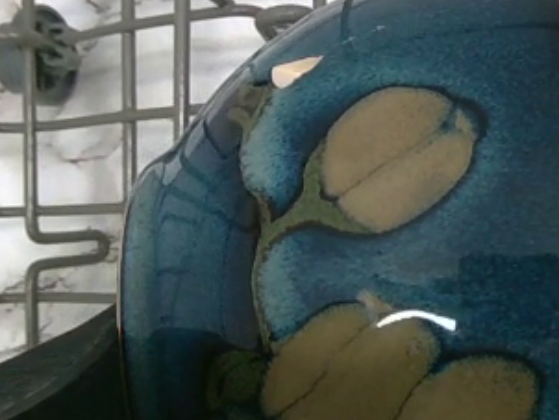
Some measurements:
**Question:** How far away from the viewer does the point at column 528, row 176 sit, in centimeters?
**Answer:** About 8.1 centimeters

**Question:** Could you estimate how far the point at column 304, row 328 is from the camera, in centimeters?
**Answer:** About 9.0 centimeters

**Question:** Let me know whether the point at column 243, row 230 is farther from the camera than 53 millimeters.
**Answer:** Yes

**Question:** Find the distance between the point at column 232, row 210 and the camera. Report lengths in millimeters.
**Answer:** About 100 millimeters

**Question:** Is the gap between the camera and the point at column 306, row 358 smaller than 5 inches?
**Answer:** Yes

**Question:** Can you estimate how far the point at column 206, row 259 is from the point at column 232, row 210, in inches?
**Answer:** About 0.3 inches

